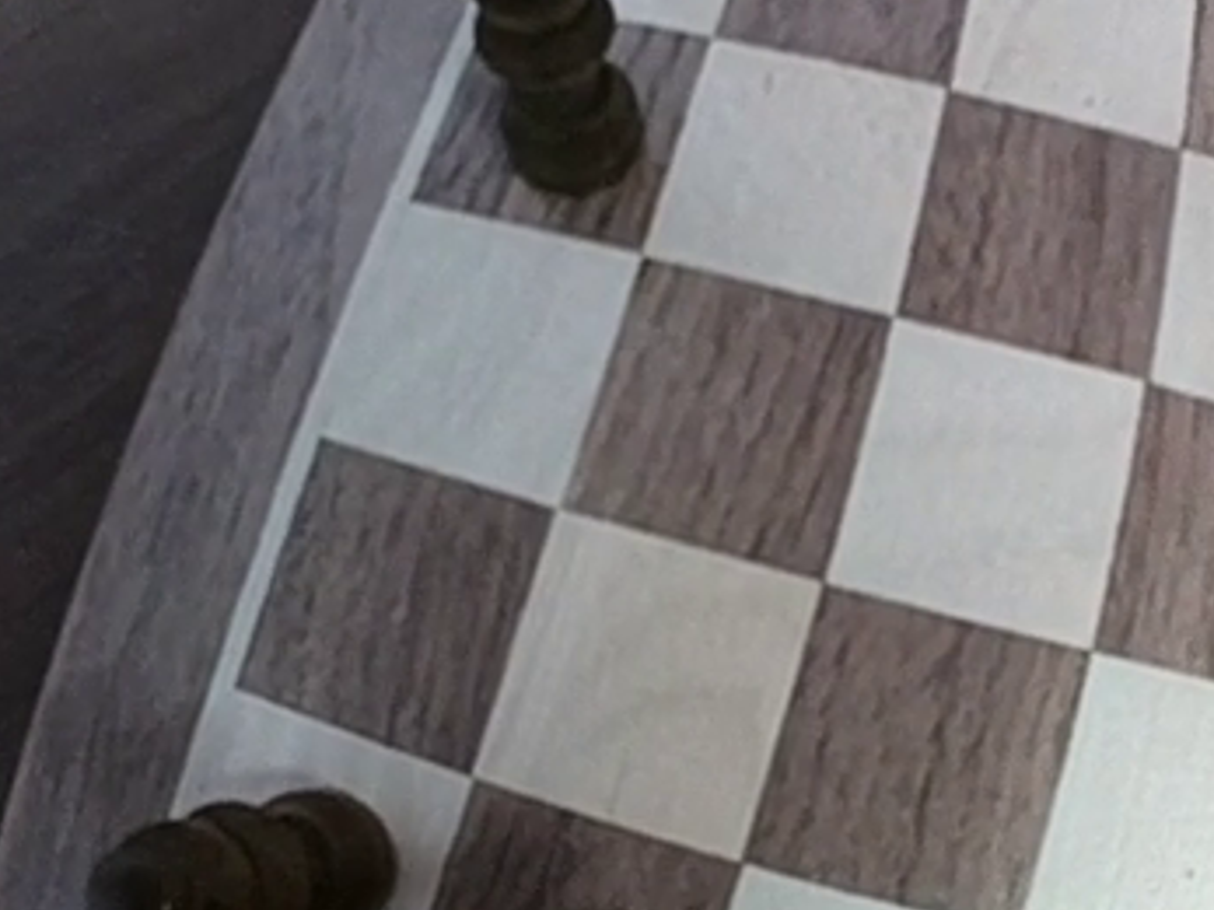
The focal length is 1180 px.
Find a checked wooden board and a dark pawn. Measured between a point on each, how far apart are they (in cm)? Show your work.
Checked wooden board: pixel (1040, 551), depth ≈ 11.9 cm
Dark pawn: pixel (572, 127), depth ≈ 12.7 cm
Gap in the image plane ≈ 6.8 cm
Depth gap = 12.7 − 11.9 = 0.8 cm
Total distance = √(gap in the image plane² + depth gap²) = √(6.8² + 0.8²) = 6.8 cm
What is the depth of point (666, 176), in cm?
13.7
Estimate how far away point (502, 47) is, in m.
0.113
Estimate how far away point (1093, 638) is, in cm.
11.5
